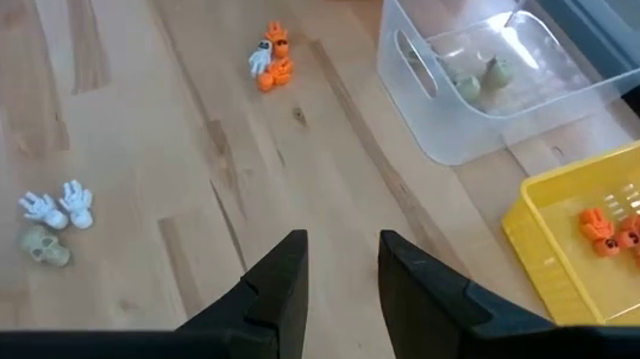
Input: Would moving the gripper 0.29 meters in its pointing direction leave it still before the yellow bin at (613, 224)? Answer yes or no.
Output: no
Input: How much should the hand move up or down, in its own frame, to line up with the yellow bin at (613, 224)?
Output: 0.070 meters down
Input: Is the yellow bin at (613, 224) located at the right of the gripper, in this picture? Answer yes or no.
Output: yes
